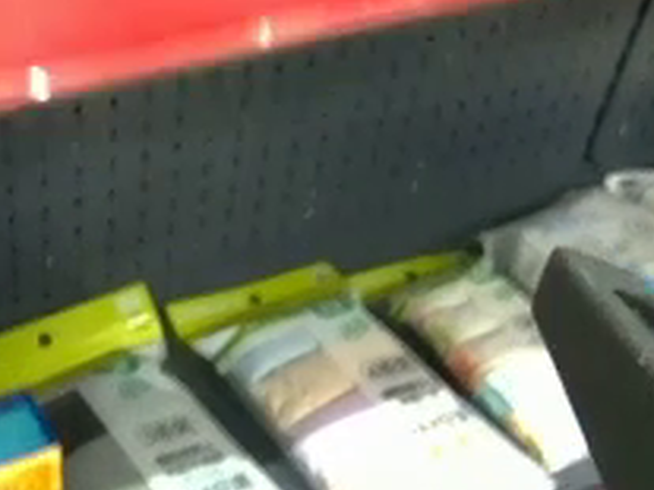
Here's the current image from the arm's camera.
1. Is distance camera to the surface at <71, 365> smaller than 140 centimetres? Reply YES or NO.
YES
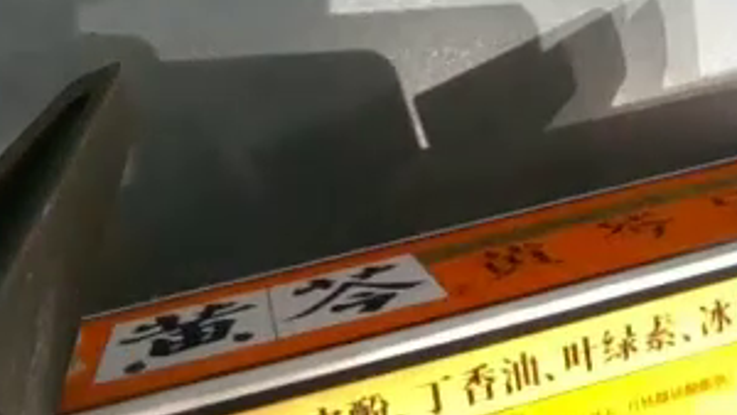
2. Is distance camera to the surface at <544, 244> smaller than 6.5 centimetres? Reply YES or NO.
NO
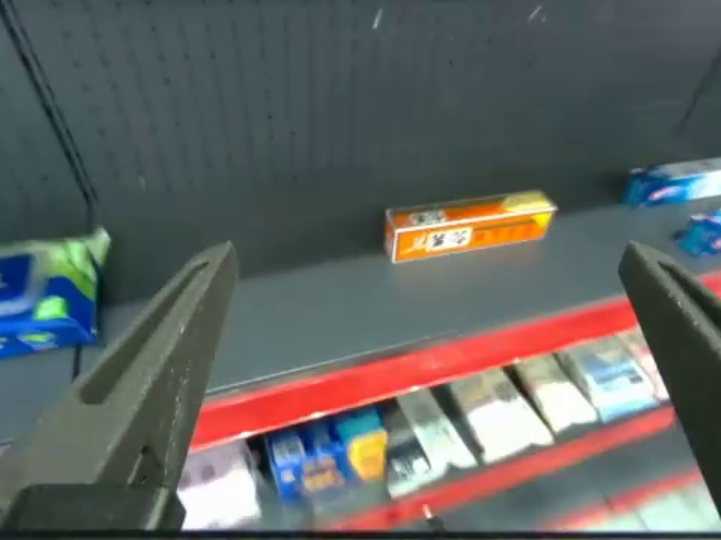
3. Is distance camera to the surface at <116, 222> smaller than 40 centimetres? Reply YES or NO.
NO
